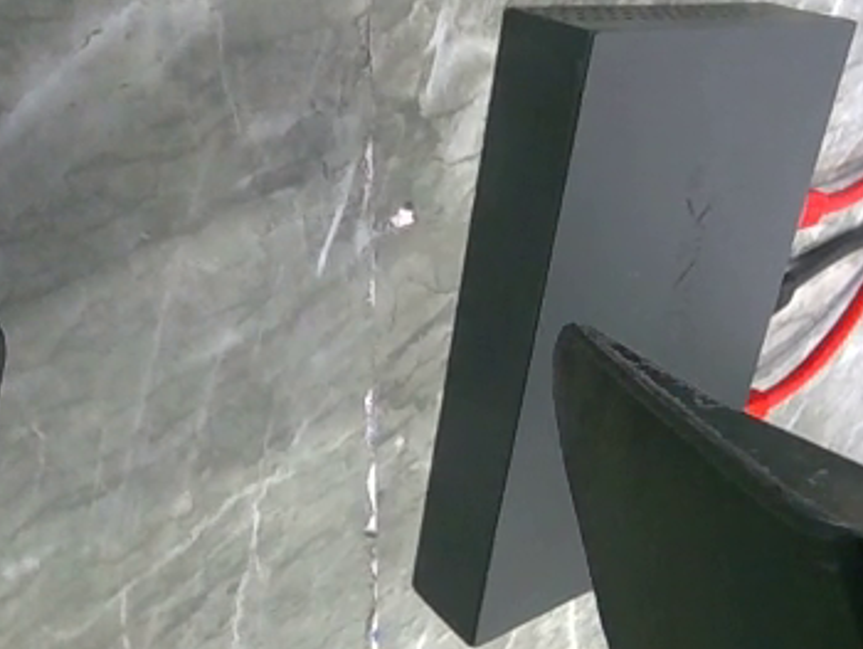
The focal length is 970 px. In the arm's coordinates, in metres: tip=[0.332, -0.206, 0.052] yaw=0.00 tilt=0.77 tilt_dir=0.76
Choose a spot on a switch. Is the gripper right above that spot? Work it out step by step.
Switch: at (666, 235)
Where the gripper would land: (159, 256)
Gap right in the image ≈ 0.117 m
Gap up in the image ≈ -0.013 m (measured parallel to the ground, though from here the point appears above the landing spot)
Image right, in the arm's axes = (cos(yaw), sin(yaw)) = (cos(0.00), sin(0.00)) = (1.000, 0.000)
Image up, in the arm's axes = (-sin(yaw), cos(yaw)) = (0.000, 1.000)
Move = gap right × image right + gap up × image up = 0.117 × (1.000, 0.000) + (-0.013) × (0.000, 1.000) = (0.117, -0.013) m
New position = tip + move = (0.332, -0.206) + (0.117, -0.013) = (0.449, -0.219) m
Length of the move = √(0.117² + (-0.013)²) = 0.118 m
Lined up (within 0.02 m)? 0.118 ≥ 0.02, so no
